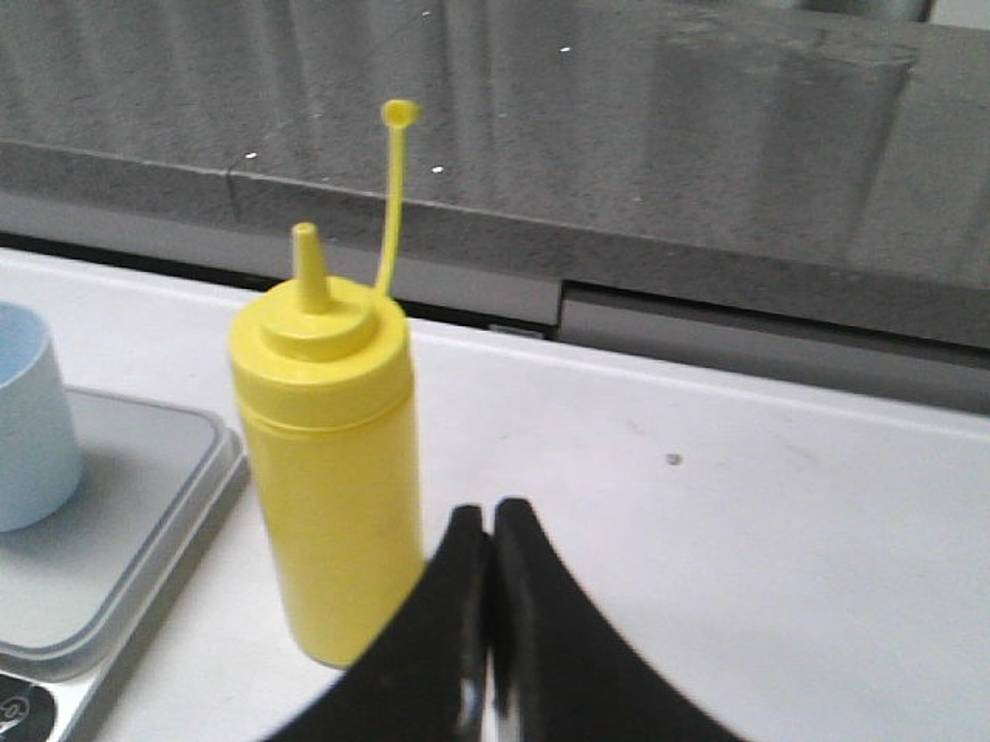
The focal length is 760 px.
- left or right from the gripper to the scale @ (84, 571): left
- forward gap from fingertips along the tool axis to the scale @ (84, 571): 17.5 cm
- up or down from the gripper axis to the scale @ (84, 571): down
